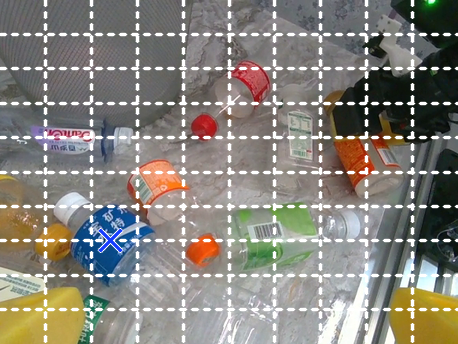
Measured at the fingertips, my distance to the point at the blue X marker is 0.193 meters.
